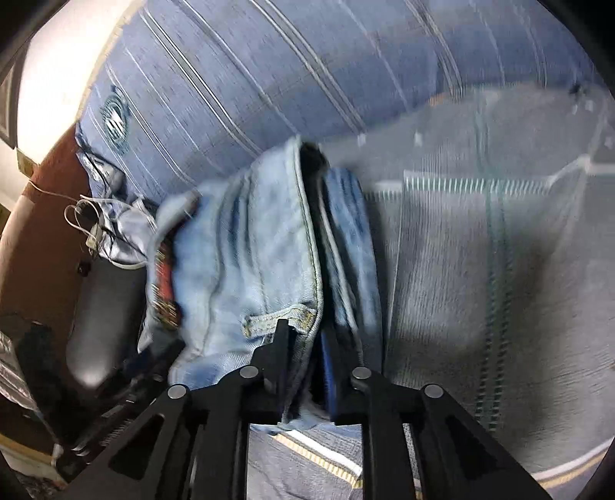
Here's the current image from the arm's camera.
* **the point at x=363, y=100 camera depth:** 0.24 m
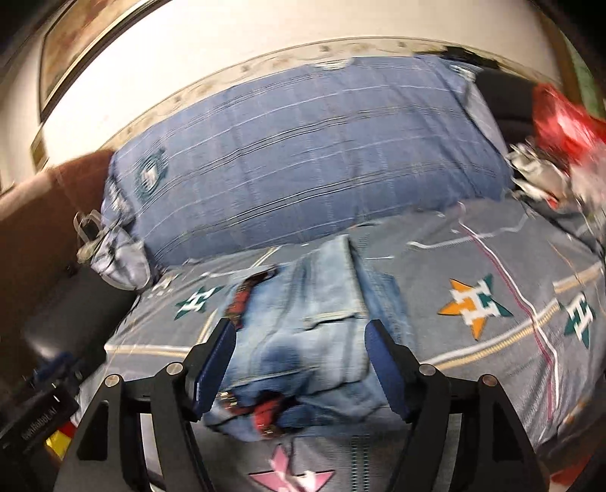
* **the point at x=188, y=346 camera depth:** 0.30 m
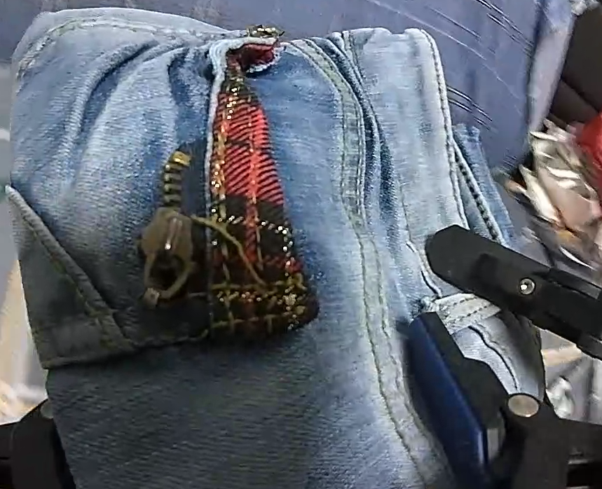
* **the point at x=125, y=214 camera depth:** 0.09 m
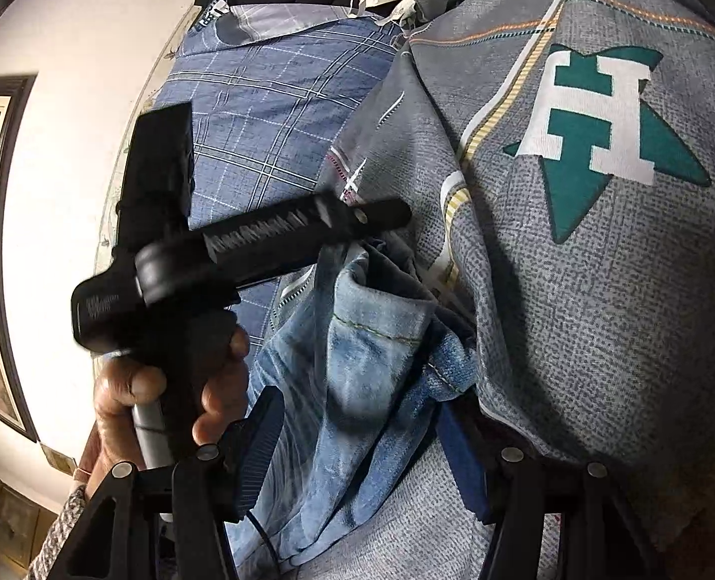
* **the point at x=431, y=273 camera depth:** 0.13 m
